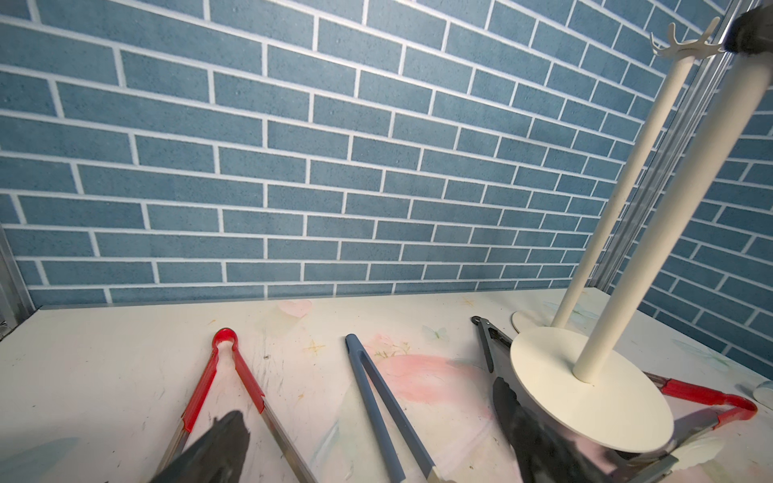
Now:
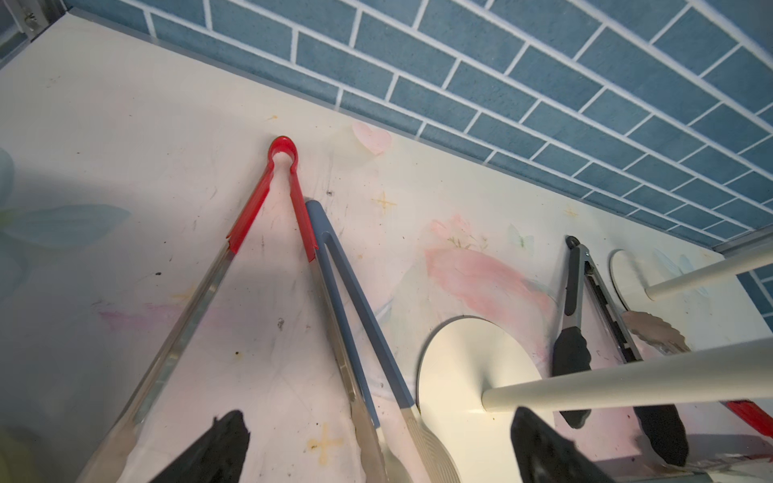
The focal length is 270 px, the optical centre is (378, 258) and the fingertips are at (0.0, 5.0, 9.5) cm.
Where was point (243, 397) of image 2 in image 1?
out of view
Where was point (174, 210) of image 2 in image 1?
[124, 420]
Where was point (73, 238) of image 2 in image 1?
[19, 481]
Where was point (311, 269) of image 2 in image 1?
[261, 419]
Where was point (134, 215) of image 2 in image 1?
[83, 439]
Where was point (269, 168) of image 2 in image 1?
[214, 354]
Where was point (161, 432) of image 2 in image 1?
out of view
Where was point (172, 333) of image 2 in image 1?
out of view
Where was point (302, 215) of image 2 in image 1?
[248, 377]
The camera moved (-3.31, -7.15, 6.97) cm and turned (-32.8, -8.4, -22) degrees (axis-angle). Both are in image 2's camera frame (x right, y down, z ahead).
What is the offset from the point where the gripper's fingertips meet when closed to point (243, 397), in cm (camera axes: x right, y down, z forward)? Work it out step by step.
Same point in image 1: out of view, so can't triangulate
Depth ≈ 18.1 cm
Right of the camera ≈ -9.0 cm
Down from the camera ≈ 8.7 cm
From the fingertips = (right, down, depth) - fingertips = (-9.0, 8.7, 18.1) - (0.0, 5.0, 9.5) = (-9.0, 3.7, 8.6) cm
Is that point where the fingertips would close? no
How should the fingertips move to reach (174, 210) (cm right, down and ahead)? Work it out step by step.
Same point in image 1: (124, 420)
Lens distortion: small, but non-square pixels can throw off triangulation
Depth ≈ 22.1 cm
Right of the camera ≈ -16.6 cm
Down from the camera ≈ -3.7 cm
From the fingertips = (right, down, depth) - fingertips = (-16.6, -3.7, 22.1) - (0.0, 5.0, 9.5) = (-16.6, -8.7, 12.6) cm
Is that point where the fingertips would close? no
